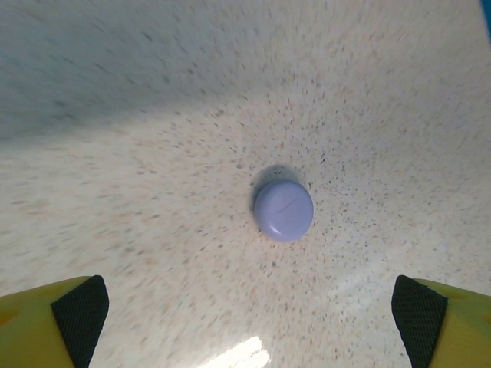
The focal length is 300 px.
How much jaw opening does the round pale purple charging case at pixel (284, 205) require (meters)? 0.048
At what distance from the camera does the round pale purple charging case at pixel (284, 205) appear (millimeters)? 228
